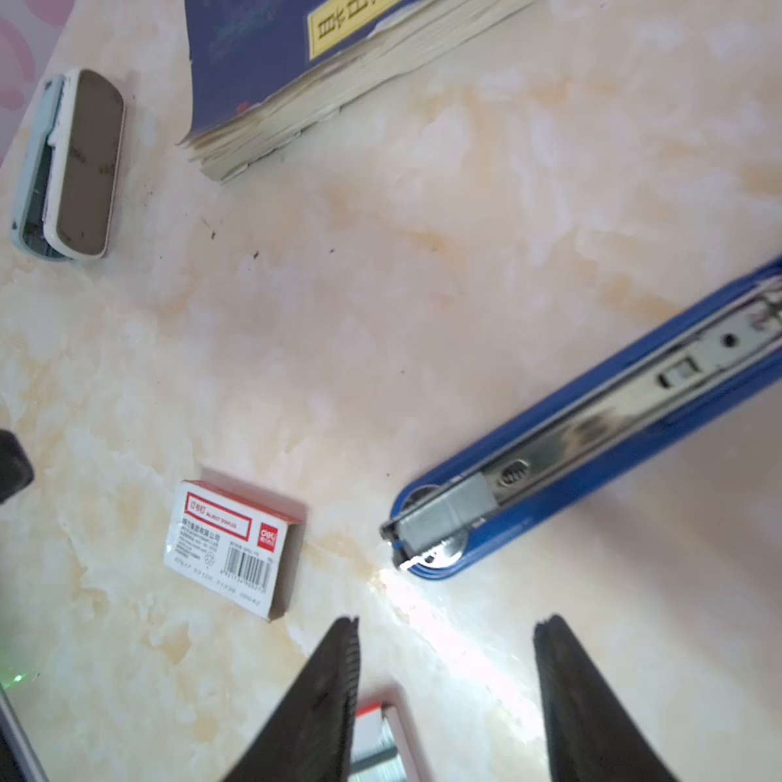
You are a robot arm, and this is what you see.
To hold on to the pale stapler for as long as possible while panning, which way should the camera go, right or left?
left
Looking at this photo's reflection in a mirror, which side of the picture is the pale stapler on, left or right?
right
